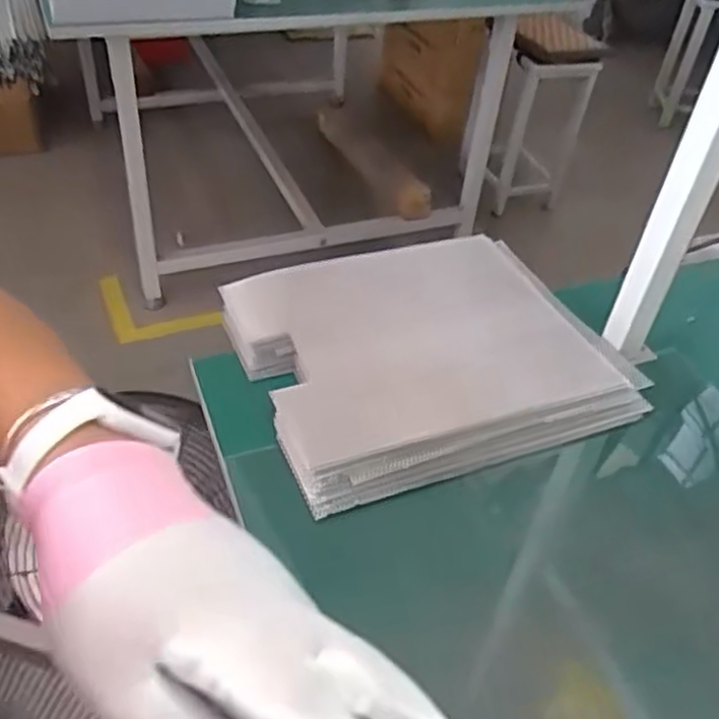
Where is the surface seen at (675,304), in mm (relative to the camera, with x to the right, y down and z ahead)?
(361, -63, 840)

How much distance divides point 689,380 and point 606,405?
0.483 m

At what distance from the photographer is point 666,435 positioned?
112.1cm

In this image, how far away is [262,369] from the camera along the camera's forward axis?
729 millimetres

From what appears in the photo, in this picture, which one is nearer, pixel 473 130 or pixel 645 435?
pixel 645 435

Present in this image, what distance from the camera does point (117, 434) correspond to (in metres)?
0.290

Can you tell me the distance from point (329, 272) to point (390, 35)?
1.756m

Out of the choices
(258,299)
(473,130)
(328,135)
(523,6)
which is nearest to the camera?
(258,299)

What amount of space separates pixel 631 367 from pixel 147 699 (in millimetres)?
646

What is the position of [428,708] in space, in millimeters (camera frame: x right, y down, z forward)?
(22, 114, 241)

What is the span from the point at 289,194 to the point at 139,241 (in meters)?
0.988

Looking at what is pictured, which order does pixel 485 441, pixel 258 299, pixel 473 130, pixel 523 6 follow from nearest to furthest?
pixel 485 441, pixel 258 299, pixel 523 6, pixel 473 130

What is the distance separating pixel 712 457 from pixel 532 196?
133.7cm

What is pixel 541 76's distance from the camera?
201.5 cm

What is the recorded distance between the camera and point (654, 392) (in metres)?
1.102

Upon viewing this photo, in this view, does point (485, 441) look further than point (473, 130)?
No

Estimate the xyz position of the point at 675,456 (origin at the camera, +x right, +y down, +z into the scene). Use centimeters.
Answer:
(47.7, 14.6, 111.1)

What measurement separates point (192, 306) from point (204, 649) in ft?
5.758

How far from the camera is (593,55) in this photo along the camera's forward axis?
1930 millimetres

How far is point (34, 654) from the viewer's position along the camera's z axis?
11.06 inches

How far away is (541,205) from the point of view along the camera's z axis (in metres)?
2.263

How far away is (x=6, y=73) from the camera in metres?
1.565
